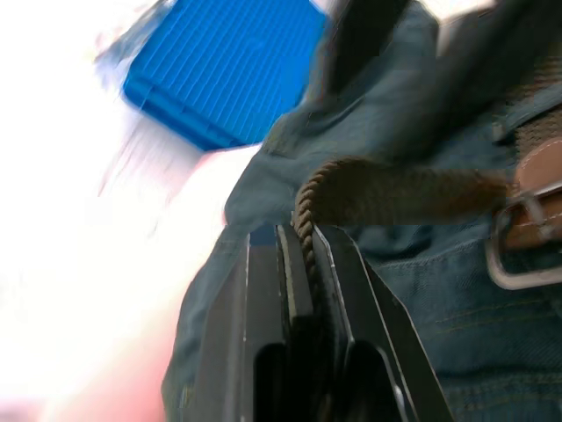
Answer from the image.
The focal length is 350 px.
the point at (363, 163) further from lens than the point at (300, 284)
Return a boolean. True
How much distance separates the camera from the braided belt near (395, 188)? 11.2 centimeters
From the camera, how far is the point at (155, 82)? 47.7 centimeters
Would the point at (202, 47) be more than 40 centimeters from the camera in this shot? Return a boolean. True
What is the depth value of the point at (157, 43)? 47.8 centimeters
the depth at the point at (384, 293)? 6.7 centimeters
